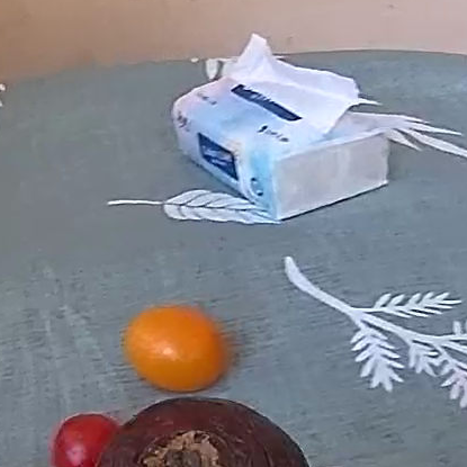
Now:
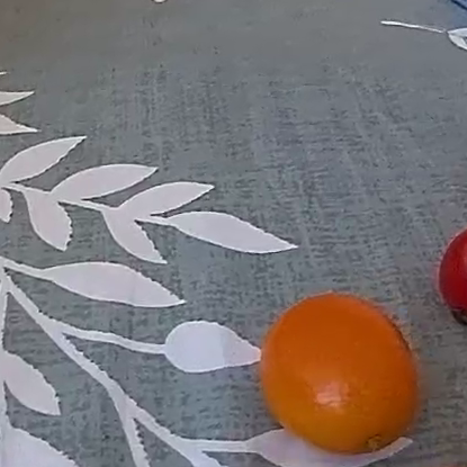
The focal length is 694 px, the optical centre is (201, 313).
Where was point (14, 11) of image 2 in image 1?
out of view
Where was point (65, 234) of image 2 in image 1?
out of view
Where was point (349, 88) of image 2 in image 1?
[52, 283]
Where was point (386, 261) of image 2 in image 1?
[32, 444]
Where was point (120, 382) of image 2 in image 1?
out of view
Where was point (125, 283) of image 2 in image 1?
out of view
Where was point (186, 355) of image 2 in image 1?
out of view
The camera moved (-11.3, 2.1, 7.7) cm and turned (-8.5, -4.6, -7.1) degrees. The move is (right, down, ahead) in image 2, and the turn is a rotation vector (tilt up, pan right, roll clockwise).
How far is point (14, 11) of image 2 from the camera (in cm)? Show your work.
Same point in image 1: out of view, so can't triangulate
Depth: about 37.0 cm
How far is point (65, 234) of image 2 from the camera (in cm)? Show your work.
Same point in image 1: out of view, so can't triangulate
Depth: about 23.2 cm
